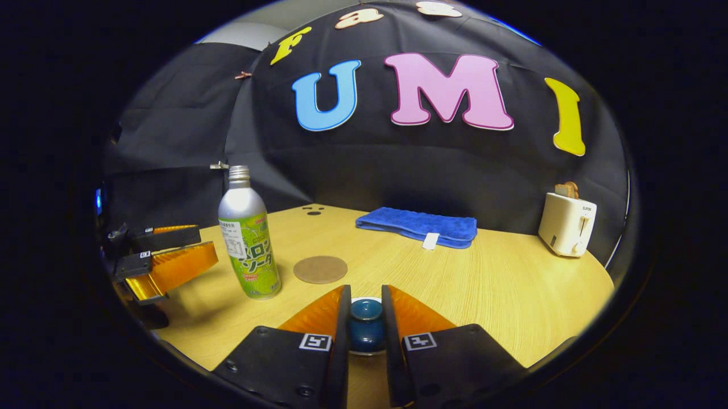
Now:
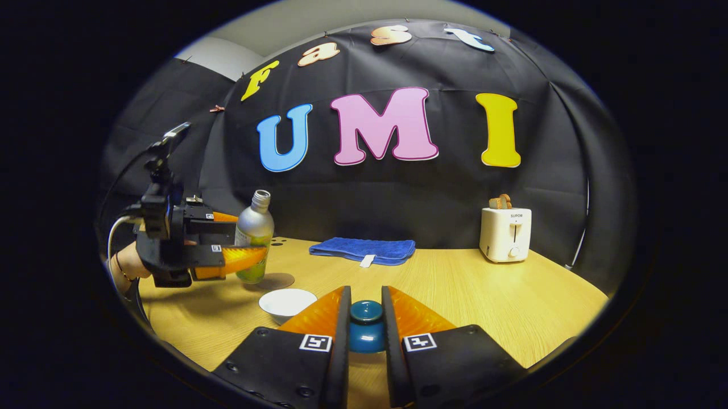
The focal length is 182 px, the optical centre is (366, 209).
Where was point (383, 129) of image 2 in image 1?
[451, 91]
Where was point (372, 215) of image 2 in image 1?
[432, 186]
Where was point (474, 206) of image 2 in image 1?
[539, 189]
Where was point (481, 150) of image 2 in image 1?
[553, 132]
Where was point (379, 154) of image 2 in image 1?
[446, 117]
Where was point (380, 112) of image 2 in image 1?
[446, 73]
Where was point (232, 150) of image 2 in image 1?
[262, 112]
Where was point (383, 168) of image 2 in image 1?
[450, 134]
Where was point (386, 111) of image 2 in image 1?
[453, 73]
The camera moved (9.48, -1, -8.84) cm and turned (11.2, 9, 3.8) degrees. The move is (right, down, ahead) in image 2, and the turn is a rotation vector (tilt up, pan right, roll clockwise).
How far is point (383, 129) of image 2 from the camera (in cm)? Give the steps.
Same point in image 1: (451, 91)
Lens distortion: too large to triangulate
Depth by eye ≈ 56.2 cm
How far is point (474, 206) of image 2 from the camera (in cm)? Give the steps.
Same point in image 1: (539, 189)
Lens distortion: too large to triangulate
Depth by eye ≈ 51.3 cm
